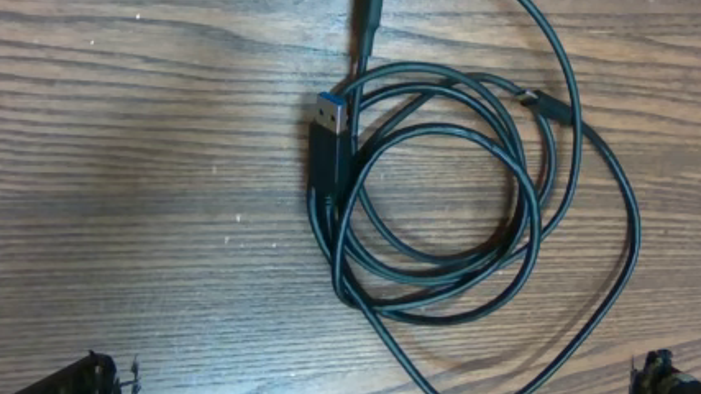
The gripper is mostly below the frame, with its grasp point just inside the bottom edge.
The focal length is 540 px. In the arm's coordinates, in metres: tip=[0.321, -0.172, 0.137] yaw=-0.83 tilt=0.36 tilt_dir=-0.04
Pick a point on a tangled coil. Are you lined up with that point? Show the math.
Tangled coil: at (329, 171)
Where the gripper would land: (296, 209)
Error right in the image: about 0.010 m
Error up in the image: about 0.020 m
Image right, in the arm's axes = (cos(yaw), sin(yaw)) = (cos(-0.83), sin(-0.83)) = (0.675, -0.738)
Image up, in the arm's axes = (-sin(yaw), cos(yaw)) = (0.738, 0.675)
Move = error right * image right + error up * image up = 0.010 * (0.675, -0.738) + 0.020 * (0.738, 0.675) = (0.022, 0.006) m
Target = tip + move = (0.321, -0.172) + (0.022, 0.006) = (0.343, -0.166) m
Length of the move = sqrt(0.022^2 + 0.006^2) = 0.023 m
Lined up (within 0.02 m)? 0.023 >= 0.02, so no
